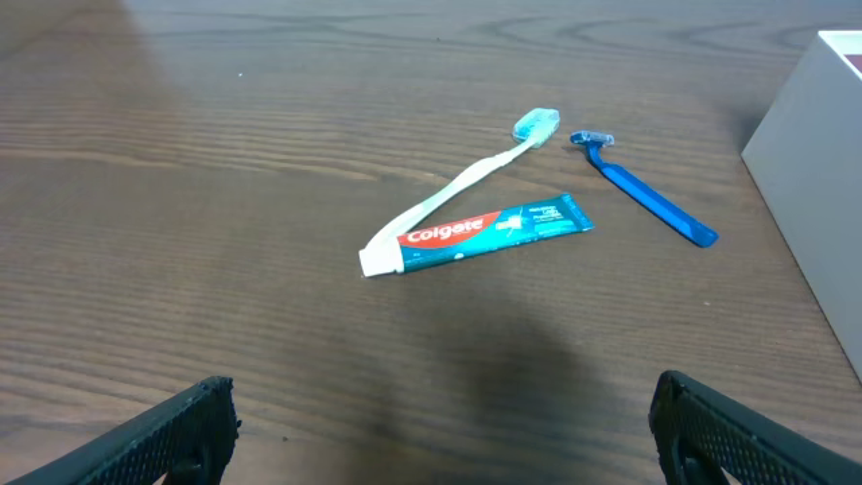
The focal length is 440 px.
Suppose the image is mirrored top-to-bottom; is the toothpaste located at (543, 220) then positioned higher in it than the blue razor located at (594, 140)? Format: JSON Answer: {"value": "yes"}
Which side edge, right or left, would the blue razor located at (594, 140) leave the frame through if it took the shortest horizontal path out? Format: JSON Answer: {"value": "right"}
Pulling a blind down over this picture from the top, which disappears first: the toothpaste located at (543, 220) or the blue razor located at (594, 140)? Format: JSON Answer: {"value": "the blue razor"}
